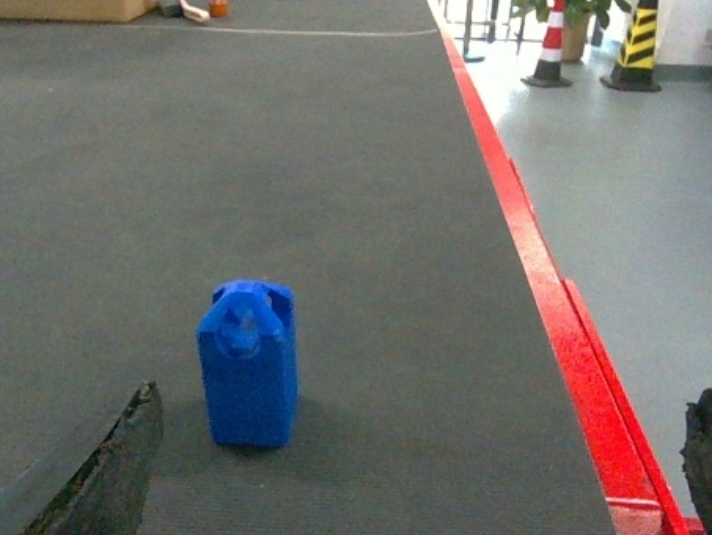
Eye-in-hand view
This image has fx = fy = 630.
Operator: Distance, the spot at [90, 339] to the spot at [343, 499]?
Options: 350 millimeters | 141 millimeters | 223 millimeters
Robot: 223 millimeters
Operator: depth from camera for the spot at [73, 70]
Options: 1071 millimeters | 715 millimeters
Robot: 1071 millimeters
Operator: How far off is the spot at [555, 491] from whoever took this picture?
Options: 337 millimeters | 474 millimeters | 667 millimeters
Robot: 337 millimeters
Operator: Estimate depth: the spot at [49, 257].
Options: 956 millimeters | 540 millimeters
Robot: 540 millimeters
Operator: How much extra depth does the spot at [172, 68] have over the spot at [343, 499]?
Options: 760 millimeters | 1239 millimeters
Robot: 760 millimeters
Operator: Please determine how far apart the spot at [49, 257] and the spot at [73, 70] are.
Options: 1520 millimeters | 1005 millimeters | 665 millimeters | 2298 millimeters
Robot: 665 millimeters
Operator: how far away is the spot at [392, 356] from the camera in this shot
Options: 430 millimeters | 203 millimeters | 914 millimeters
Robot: 430 millimeters
